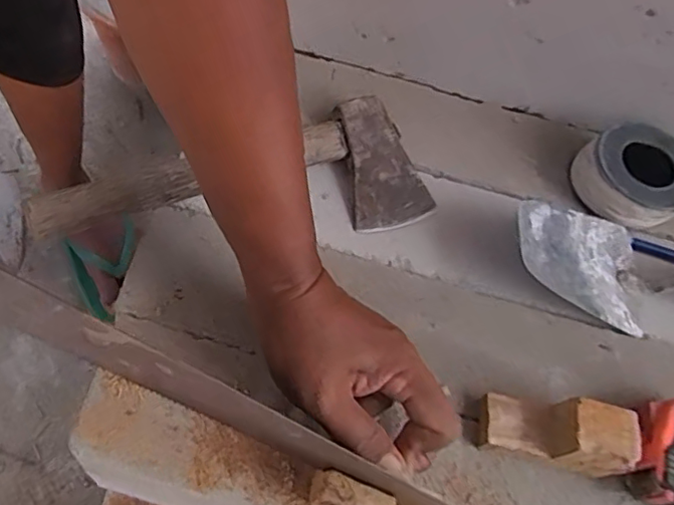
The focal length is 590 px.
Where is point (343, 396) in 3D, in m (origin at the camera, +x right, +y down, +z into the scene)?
(0.001, 0.079, 0.343)

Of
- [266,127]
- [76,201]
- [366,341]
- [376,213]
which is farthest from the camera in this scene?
[376,213]

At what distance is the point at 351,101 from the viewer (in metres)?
0.512

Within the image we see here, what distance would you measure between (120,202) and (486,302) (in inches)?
11.53

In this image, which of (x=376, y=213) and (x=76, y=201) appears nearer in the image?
(x=76, y=201)

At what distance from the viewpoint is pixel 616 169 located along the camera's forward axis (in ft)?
1.735

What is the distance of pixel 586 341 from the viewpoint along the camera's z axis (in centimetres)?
50.1

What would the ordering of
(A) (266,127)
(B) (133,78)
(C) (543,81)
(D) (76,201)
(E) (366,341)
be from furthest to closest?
(B) (133,78), (C) (543,81), (D) (76,201), (E) (366,341), (A) (266,127)

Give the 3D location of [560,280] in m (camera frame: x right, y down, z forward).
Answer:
(0.157, 0.018, 0.471)

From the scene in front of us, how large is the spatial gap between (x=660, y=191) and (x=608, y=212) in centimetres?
4.0

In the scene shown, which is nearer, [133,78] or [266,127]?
[266,127]

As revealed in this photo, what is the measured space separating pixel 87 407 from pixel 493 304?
1.020 feet

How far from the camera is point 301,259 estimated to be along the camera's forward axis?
346 millimetres

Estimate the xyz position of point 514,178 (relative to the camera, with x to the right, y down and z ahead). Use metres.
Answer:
(0.152, -0.068, 0.560)

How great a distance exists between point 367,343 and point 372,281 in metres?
0.131

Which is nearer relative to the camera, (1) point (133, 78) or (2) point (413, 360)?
(2) point (413, 360)

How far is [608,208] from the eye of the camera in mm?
539

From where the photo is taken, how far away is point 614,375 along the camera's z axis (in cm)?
49.0

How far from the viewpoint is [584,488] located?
0.447 metres

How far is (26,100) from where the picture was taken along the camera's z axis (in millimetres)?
615

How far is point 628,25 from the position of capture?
504 mm

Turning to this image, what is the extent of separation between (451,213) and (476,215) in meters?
0.021

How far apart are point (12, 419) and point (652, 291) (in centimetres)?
70.9
